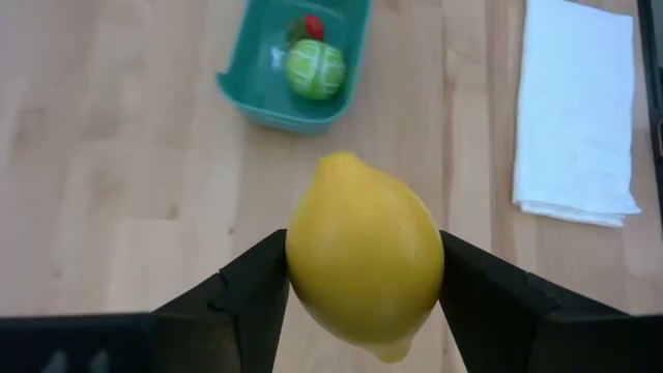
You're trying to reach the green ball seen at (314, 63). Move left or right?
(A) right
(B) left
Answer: (B) left
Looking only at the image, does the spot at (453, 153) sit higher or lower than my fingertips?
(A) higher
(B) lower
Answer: (A) higher
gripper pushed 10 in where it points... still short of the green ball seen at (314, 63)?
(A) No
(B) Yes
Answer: (A) No
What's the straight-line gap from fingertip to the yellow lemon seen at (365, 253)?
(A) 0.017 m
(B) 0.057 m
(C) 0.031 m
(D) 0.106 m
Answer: (C) 0.031 m
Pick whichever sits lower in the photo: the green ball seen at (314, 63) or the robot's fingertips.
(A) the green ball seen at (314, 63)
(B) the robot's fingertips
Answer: (B) the robot's fingertips
